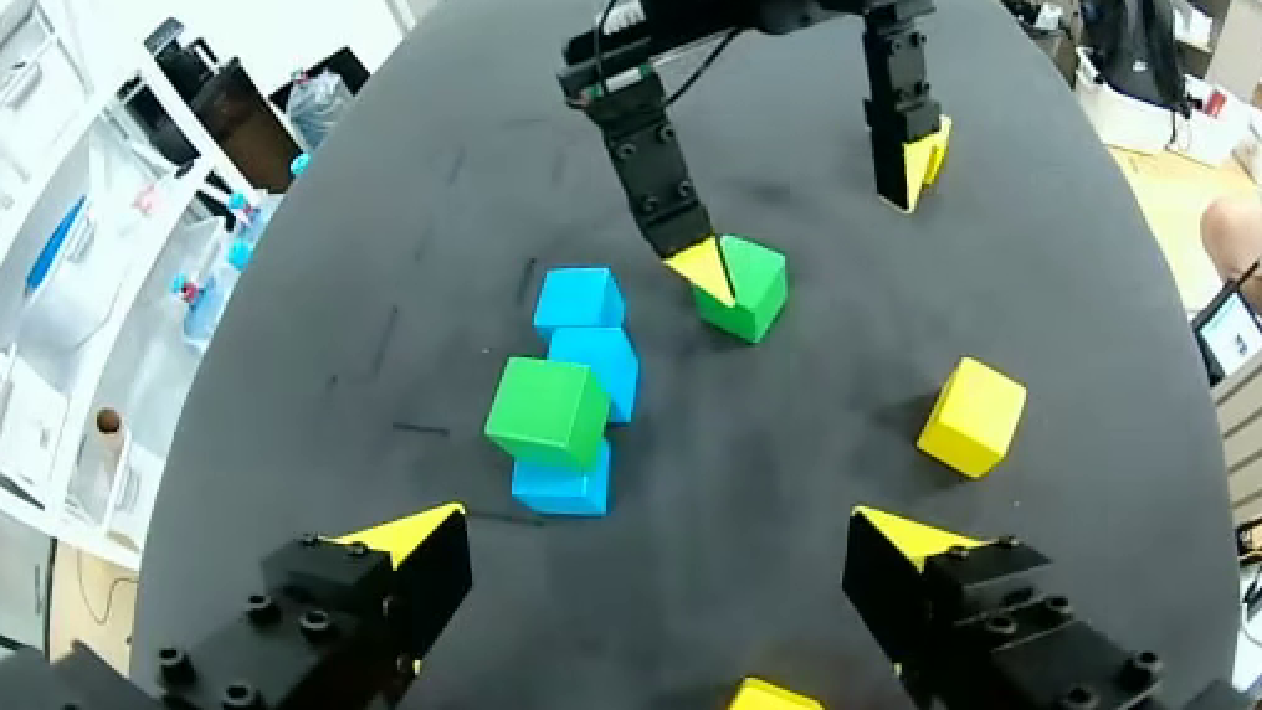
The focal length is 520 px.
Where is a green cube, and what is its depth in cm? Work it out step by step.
Location: (550, 405)
Edge pixels: (491, 403), (604, 421)
Size in pixels = sqrt((604 - 491)**2 + (421 - 403)**2) = 114 px
Real size ~ 3.9 cm
Depth = focal length * real size / size in pixels = 520 * 3.9 / 114 = 17.8 cm
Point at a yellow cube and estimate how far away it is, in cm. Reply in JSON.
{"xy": [975, 413], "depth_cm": 16.1}
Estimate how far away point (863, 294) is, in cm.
23.1
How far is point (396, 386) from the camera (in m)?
0.25
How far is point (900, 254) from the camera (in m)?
0.24
